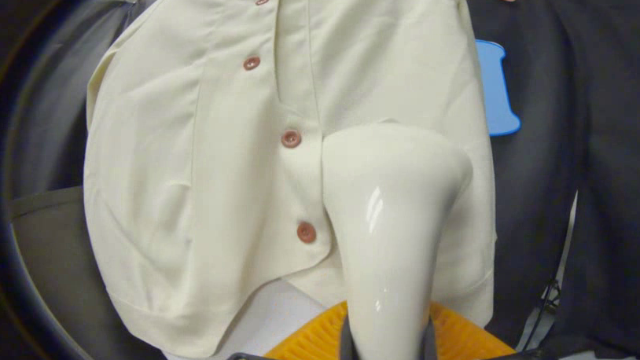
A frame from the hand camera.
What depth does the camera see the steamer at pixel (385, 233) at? 11.1 cm
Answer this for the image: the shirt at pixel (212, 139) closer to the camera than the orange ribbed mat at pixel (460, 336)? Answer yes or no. no
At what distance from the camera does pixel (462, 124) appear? 16.8 cm
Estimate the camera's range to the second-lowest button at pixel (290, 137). 18.5 cm
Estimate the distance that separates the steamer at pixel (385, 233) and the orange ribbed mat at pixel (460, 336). 6.6 cm
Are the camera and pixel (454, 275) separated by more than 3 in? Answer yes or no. yes
